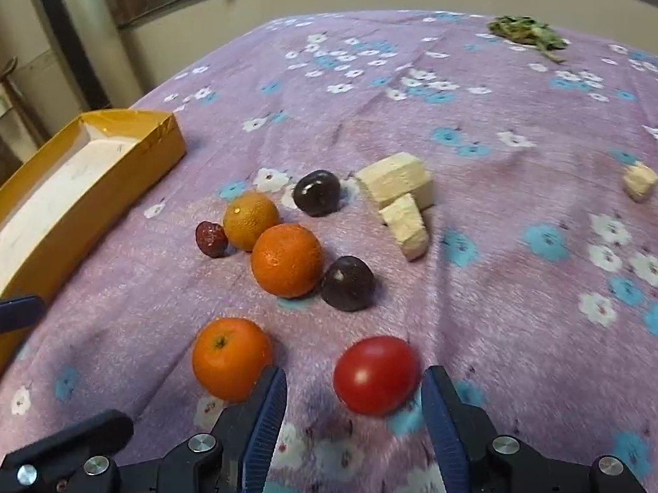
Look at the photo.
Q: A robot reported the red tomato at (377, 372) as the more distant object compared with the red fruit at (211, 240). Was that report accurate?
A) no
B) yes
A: A
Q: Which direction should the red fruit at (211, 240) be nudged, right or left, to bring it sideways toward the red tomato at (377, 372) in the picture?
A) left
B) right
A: B
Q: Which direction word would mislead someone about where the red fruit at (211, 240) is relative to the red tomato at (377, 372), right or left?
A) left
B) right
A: B
